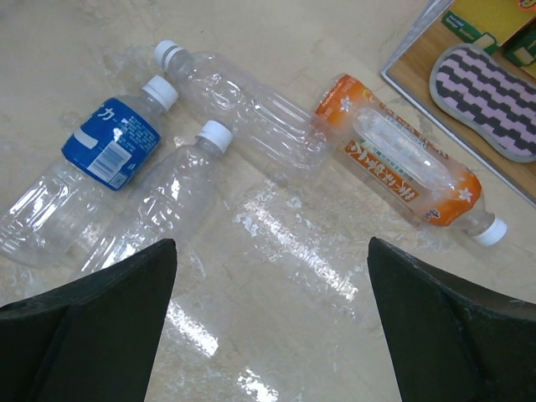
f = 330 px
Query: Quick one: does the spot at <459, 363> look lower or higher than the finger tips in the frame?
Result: The spot at <459, 363> is lower in the frame.
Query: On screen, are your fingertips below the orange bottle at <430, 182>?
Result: Yes.
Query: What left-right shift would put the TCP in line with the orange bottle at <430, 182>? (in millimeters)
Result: It comes to 145 millimeters to the right.
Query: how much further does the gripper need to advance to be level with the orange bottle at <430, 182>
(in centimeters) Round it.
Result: About 13 centimeters, forward only.
